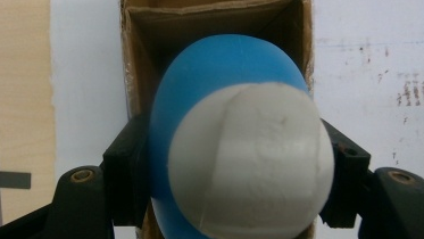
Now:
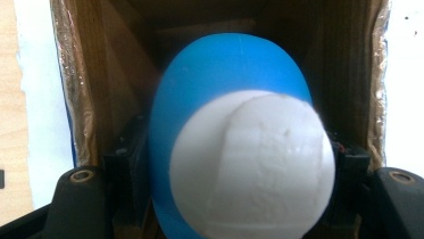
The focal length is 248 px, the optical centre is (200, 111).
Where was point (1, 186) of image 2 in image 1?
[28, 187]
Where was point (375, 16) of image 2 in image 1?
[306, 65]
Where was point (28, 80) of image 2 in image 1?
[58, 96]
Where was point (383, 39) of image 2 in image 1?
[311, 77]
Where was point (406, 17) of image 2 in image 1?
[357, 49]
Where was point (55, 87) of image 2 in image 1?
[79, 102]
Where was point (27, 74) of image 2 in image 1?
[57, 92]
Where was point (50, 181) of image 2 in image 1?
hidden
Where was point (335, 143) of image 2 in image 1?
on the gripper
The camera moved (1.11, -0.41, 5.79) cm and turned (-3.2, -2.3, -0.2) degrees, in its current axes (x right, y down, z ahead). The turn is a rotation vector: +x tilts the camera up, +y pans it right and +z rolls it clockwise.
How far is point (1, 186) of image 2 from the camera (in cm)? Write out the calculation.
Same point in image 1: (28, 187)
Lens distortion: small
With the camera's turn undone = (28, 187) rotated by (3.2, 2.3, 0.2) degrees = (45, 170)
Shift in x = 45 - 1 = 44 px
Pixels from centre = 45 - 200 = -155 px
Depth = (focal length × move right - pixels from centre × move ahead) / shift = (248 × 1.11 - (-155) × 5.79) / 44 = (275.28 - (-897.45)) / 44 = 1172.73 / 44 = 26.7 cm
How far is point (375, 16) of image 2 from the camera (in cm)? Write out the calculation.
Same point in image 1: (306, 65)
Lens distortion: small
With the camera's turn undone = (306, 65) rotated by (3.2, 2.3, 0.2) degrees = (320, 50)
Shift in x = 320 - 375 = -55 px
Pixels from centre = 320 - 200 = 120 px
Depth = (focal length × move right - pixels from centre × move ahead) / shift = (248 × 1.11 - 120 × 5.79) / (-55) = (275.28 - 694.8) / (-55) = -419.52 / (-55) = 7.6 cm
